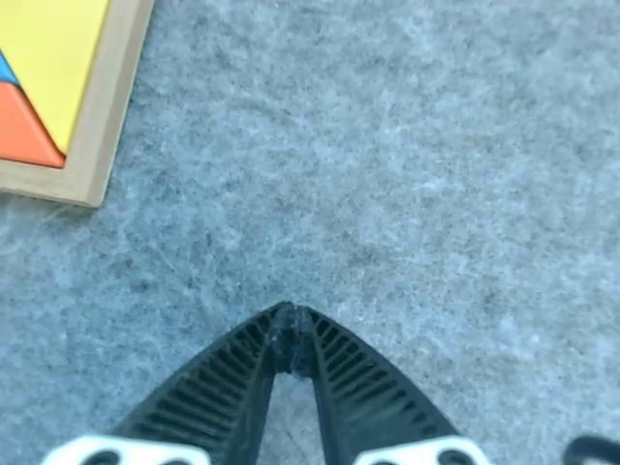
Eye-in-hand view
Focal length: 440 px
distance from camera to the surface at (427, 438): 8.0 cm.
closest between the surface at (386, 448) and the surface at (486, 314): The surface at (386, 448).
the surface at (486, 314) / the surface at (242, 77) distance: 11.0 cm.
